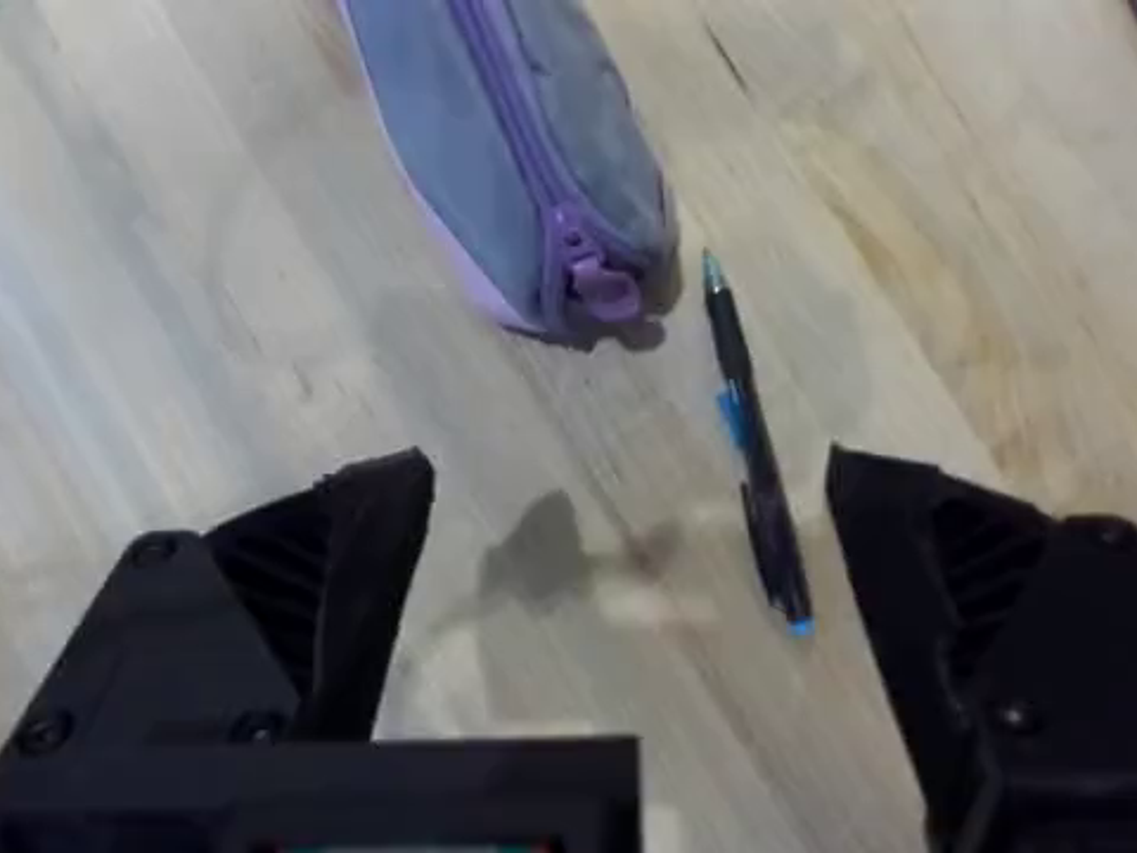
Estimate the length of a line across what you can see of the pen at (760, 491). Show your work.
Actual span ≈ 14.5 cm
Edges: (703, 260), (796, 632)
Apparent span = √((796 - 703)² + (632 - 260)²) = 383 px
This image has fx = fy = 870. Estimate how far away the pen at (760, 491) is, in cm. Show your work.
Depth = focal length × actual span / apparent span = 870 × 14.5 / 383 = 32.9 cm
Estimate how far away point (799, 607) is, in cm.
31.9
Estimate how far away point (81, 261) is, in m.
0.356
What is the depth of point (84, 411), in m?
0.352
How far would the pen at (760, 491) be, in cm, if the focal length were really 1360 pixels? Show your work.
Depth = focal length × actual span / apparent span = 1360 × 14.5 / 383 = 51.5 cm
